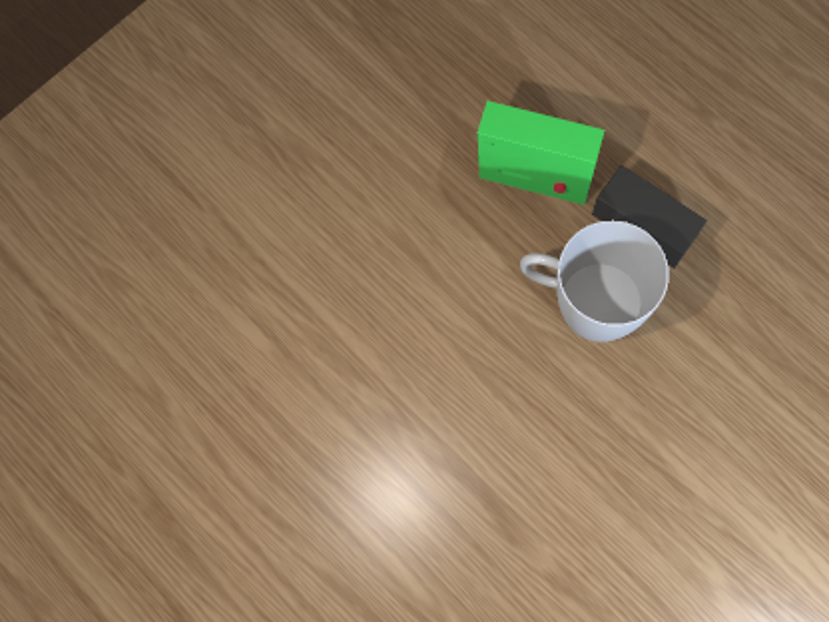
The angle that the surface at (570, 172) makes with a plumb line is 0 degrees.
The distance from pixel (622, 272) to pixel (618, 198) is 7.5 cm.
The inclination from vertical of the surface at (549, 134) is 90 degrees.
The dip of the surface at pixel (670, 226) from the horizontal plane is 0 degrees.
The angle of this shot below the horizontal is 73 degrees.
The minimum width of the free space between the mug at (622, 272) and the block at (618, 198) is 2.6 cm.
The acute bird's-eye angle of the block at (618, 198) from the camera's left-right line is 37 degrees.
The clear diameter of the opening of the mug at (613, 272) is 9.5 cm.
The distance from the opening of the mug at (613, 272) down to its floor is 9.3 cm.
